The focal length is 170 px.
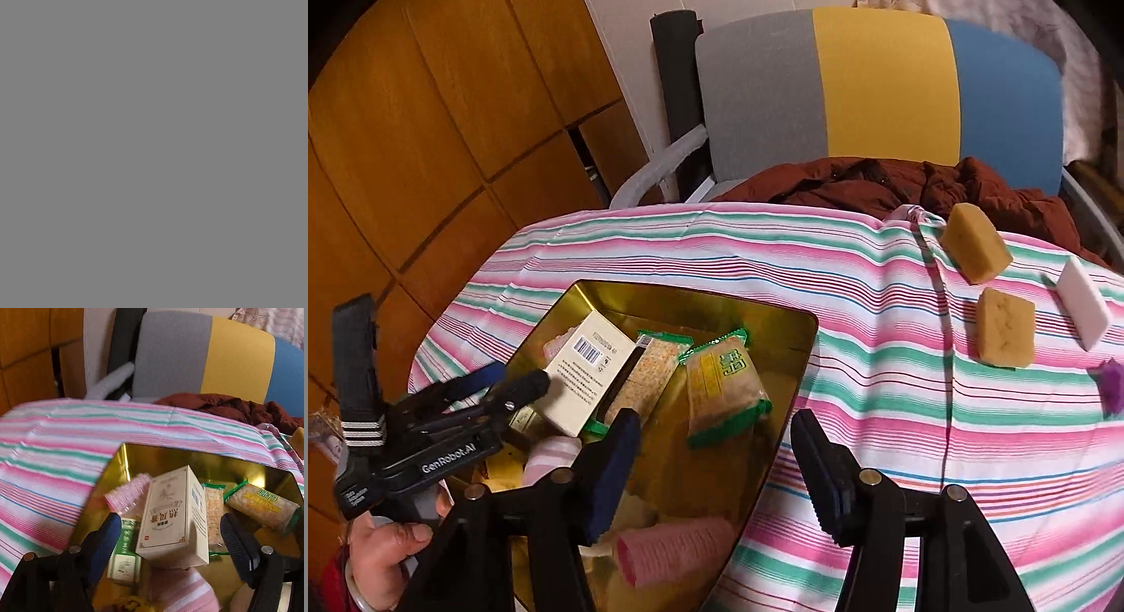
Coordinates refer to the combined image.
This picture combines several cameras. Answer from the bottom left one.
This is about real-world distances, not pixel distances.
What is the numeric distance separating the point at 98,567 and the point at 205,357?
93.5 cm

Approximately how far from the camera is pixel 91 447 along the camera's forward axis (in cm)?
31.3

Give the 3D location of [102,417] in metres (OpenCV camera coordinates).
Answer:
(-0.120, -0.102, 0.389)

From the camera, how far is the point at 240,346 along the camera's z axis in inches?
25.93

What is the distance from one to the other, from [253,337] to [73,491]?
103.8cm

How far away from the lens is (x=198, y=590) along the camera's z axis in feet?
0.359

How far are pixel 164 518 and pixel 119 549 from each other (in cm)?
5.7

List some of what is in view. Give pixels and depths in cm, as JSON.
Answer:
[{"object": "striped tablecloth", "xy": [35, 474], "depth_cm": 25.8}, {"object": "cream box", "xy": [166, 533], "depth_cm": 13.0}, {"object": "gold tin", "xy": [230, 461], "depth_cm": 23.0}, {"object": "striped pink cloth", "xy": [183, 594], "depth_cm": 10.8}]

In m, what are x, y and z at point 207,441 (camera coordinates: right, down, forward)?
(0.109, -0.037, 0.323)

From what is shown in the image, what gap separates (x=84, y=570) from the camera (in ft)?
0.210

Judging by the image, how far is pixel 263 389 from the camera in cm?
74.0

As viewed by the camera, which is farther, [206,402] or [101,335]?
[101,335]

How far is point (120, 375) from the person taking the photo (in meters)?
0.710

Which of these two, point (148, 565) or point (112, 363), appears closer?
point (148, 565)

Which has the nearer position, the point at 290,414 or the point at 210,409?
the point at 210,409

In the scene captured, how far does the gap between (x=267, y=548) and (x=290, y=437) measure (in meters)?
0.438

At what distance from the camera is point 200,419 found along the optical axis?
0.395 meters

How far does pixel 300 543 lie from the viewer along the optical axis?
5.41 inches
